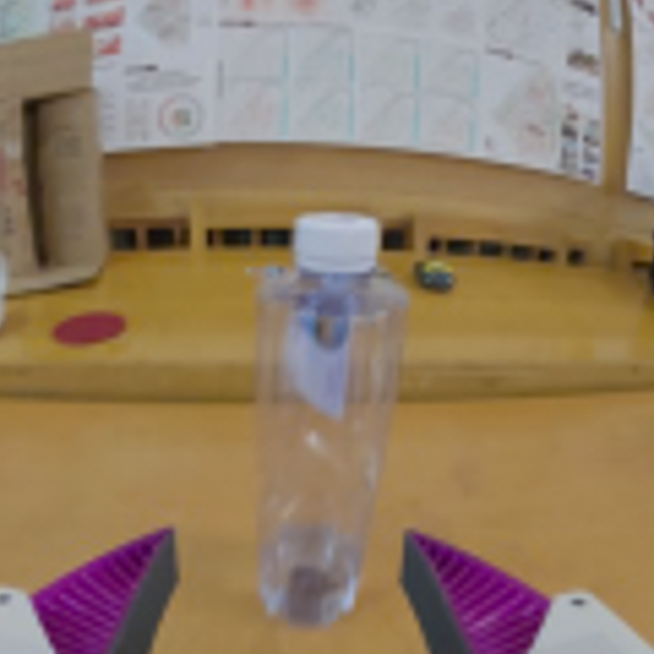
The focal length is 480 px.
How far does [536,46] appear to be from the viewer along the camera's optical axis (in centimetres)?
79.4

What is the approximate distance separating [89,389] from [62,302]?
0.656ft

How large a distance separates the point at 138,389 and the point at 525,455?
0.388 meters

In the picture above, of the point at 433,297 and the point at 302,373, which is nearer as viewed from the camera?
the point at 302,373

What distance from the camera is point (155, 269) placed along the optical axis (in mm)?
725

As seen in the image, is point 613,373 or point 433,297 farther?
point 433,297

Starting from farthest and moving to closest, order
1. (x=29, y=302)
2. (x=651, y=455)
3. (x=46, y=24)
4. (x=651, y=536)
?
(x=46, y=24), (x=29, y=302), (x=651, y=455), (x=651, y=536)

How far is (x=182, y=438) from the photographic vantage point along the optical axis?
0.412 meters

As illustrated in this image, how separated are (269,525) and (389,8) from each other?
88.9cm

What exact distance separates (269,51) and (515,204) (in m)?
0.579

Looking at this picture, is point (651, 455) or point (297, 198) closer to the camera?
point (651, 455)

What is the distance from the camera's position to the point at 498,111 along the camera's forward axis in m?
0.846

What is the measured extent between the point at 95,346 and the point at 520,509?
1.458 ft

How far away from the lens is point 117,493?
0.338 m

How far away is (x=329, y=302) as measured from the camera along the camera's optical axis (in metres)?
0.177

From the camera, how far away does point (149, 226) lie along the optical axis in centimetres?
87.2

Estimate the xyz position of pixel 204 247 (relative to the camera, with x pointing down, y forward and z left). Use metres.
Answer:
(-0.147, 0.845, 0.222)

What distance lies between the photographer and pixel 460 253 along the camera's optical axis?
3.107ft

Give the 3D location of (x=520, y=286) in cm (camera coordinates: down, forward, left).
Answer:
(-7.2, 75.8, -32.7)

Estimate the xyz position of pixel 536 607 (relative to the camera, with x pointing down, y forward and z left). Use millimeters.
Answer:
(68, 95, -54)

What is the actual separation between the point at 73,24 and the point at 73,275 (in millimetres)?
520

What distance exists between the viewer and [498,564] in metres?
0.300

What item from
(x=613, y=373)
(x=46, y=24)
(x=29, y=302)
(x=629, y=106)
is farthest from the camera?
(x=629, y=106)
